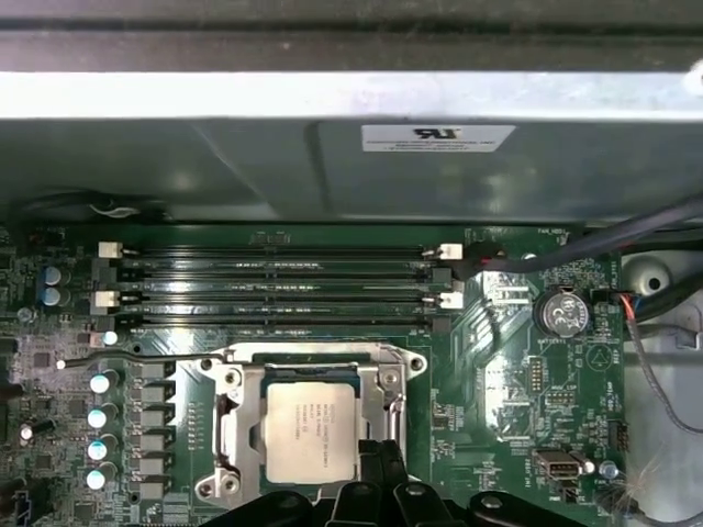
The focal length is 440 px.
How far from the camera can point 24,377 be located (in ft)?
0.635

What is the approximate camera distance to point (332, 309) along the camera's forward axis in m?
0.195

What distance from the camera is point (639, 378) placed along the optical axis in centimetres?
21.2

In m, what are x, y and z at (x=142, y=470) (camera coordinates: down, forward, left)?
(0.087, 0.185, 0.090)

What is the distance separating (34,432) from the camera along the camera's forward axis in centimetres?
18.3

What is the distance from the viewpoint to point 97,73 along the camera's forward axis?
5.0 centimetres

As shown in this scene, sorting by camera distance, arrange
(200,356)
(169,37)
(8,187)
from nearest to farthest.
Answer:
(169,37) < (8,187) < (200,356)

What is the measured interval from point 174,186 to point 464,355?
0.139 m

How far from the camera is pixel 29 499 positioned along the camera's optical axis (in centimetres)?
18.0

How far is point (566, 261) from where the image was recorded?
136 millimetres

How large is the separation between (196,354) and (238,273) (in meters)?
0.041

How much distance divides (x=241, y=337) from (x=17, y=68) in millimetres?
156

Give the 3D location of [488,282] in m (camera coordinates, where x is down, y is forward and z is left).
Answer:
(0.006, 0.199, -0.062)

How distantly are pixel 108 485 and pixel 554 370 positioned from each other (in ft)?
0.682

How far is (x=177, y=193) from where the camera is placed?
0.161 meters

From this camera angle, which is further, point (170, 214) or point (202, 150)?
point (170, 214)

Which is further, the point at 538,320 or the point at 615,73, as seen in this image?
the point at 538,320
